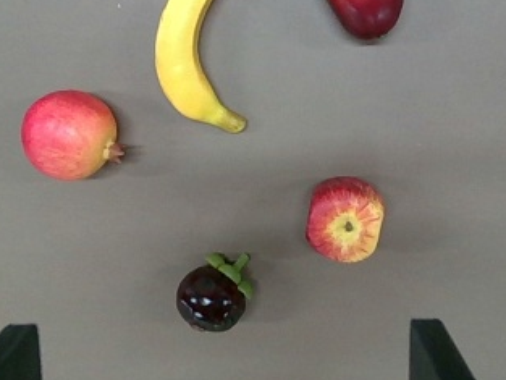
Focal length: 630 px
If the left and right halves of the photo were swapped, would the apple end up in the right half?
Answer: no
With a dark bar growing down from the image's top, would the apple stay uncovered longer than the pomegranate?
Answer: yes
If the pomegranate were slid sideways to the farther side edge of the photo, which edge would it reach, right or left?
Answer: right
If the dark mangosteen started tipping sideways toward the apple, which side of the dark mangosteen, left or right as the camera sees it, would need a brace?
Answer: right
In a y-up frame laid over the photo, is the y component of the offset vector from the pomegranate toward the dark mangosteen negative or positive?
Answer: negative
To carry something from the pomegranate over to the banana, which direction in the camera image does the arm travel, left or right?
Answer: right
